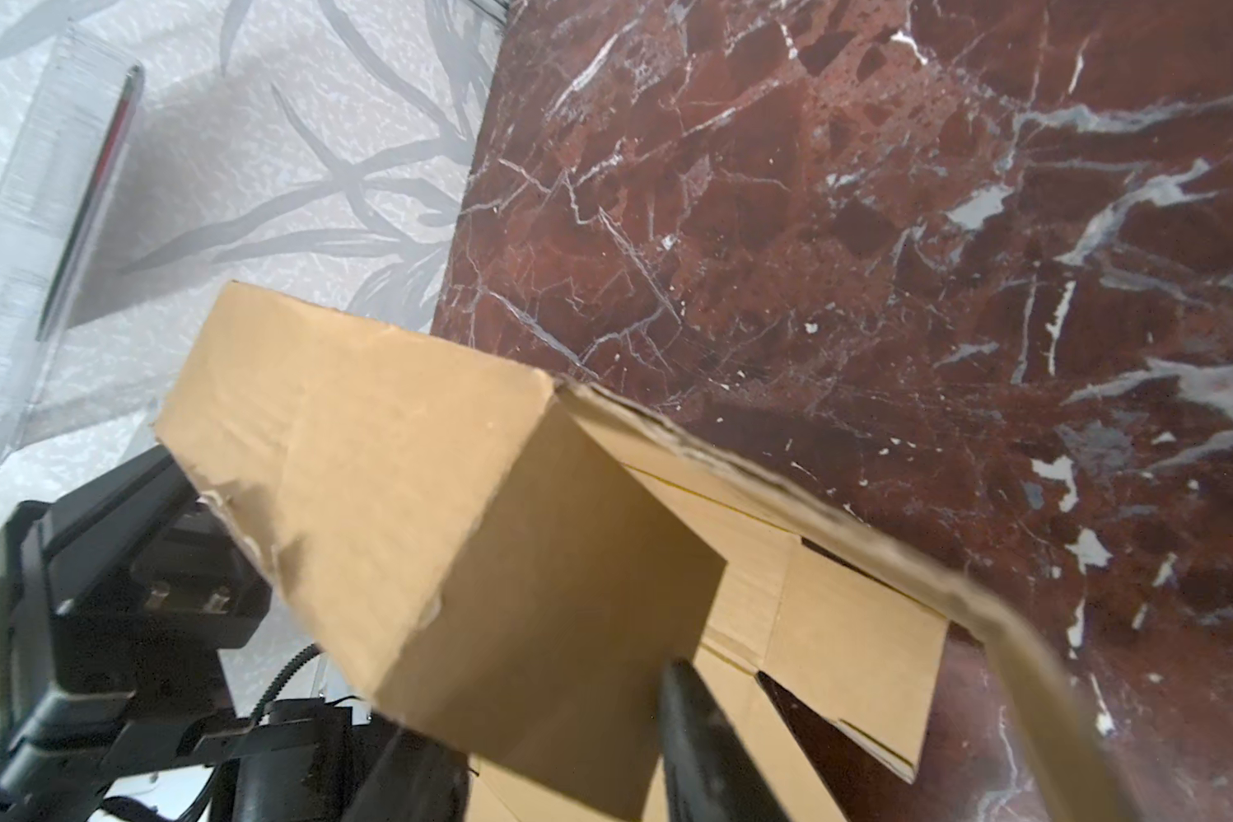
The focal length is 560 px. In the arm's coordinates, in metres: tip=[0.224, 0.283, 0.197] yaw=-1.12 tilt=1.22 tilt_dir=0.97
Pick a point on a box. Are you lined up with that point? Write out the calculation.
Box: pixel (508, 542)
Going straight down, the gripper lands at: (913, 680)
Offset right in the image ~ 0.017 m (measured in the arm's xy plane; from this camera angle, the point appears left of the landing spot)
Offset up in the image ~ 0.017 m
Image right, in the arm's axes = (cos(yaw), sin(yaw)) = (cos(-1.12), sin(-1.12)) = (0.436, -0.900)
Image up, in the arm's axes = (-sin(yaw), cos(yaw)) = (0.900, 0.436)
Move = offset right * image right + offset up * image up = 0.017 * (0.436, -0.900) + 0.017 * (0.900, 0.436) = (0.023, -0.008) m
New position = tip + move = (0.224, 0.283) + (0.023, -0.008) = (0.247, 0.275) m
Distance to move = sqrt(0.023**2 + (-0.008)**2) = 0.024 m
Lined up (within 0.02 m)? 0.024 >= 0.02, so no
